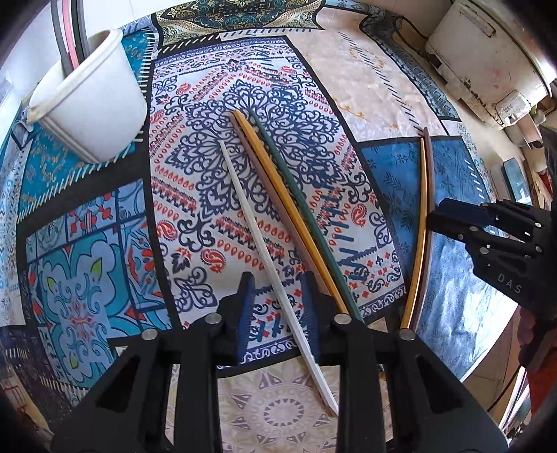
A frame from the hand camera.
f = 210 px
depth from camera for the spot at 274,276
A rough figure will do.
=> roughly 14 cm
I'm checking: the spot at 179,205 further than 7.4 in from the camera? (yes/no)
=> no
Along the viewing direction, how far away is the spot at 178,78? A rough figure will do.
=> roughly 17 cm
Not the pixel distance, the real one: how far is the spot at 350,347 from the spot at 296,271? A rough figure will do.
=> roughly 8 cm
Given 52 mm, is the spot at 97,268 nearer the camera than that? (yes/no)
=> no
